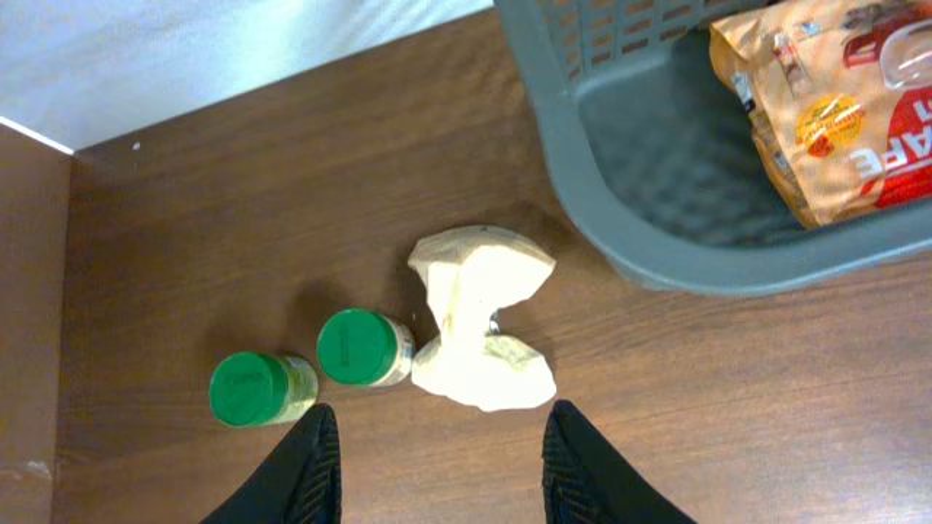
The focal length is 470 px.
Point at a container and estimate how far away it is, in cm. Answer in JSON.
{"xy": [264, 384], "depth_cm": 41.4}
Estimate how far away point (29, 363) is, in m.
0.549
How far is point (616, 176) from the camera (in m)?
0.452
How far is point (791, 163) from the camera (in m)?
0.368
